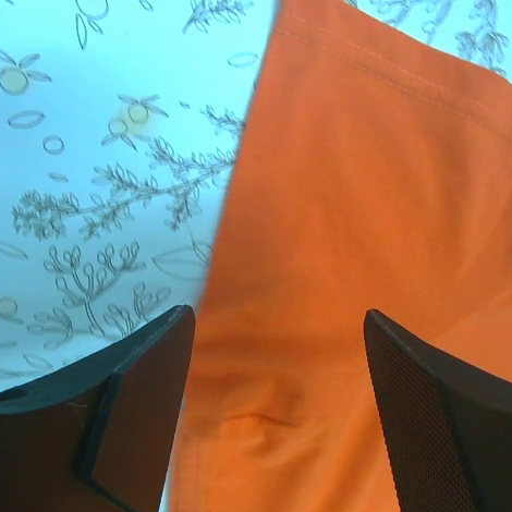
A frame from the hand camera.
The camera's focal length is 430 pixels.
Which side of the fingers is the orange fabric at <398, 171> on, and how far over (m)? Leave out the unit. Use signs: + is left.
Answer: -0.054
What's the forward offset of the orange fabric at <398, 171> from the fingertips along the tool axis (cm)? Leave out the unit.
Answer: 7.3
